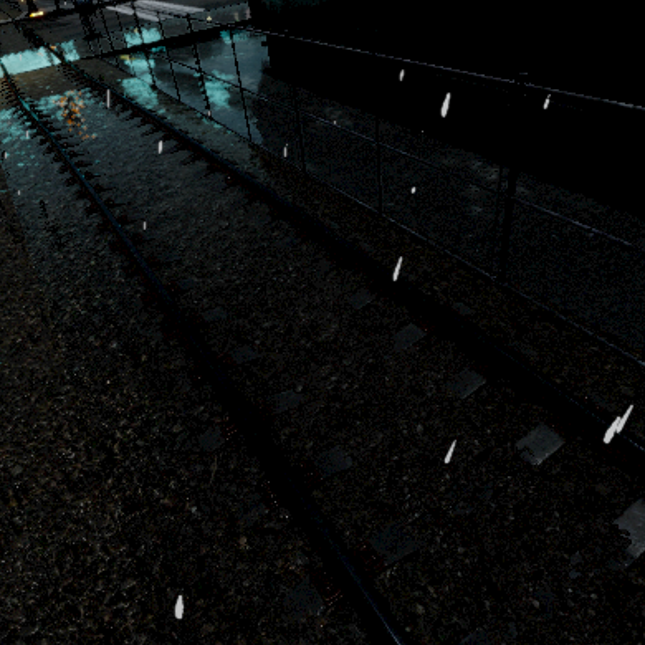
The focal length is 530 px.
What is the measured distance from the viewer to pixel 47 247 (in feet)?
24.6

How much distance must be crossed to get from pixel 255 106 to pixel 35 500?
1090 cm

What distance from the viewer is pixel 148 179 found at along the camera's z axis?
8903 mm

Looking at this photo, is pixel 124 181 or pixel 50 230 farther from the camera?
pixel 124 181

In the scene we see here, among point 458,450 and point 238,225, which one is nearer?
point 458,450

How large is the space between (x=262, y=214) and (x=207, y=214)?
859 mm

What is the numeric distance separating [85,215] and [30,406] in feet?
13.1

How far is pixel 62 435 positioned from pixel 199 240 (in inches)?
133

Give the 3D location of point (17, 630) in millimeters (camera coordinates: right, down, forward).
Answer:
(-1929, 1925, 3348)

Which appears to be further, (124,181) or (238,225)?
(124,181)

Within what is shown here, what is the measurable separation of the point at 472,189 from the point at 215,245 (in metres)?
4.16

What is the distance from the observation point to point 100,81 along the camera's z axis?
15129 mm

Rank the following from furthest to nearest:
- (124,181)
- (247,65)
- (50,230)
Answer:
(247,65)
(124,181)
(50,230)

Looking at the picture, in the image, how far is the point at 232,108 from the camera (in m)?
12.1

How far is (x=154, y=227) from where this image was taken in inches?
294

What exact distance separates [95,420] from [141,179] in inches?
215

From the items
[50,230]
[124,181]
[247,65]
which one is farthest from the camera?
[247,65]

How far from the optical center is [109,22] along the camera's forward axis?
1114 inches

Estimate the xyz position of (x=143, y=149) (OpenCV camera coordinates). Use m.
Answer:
(-3.57, -3.46, 10.11)

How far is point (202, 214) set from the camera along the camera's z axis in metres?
7.62

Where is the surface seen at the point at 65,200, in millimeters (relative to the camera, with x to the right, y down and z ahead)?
(-4343, -2073, 8568)

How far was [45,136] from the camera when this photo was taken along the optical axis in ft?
37.2

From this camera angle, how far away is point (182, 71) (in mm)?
16854
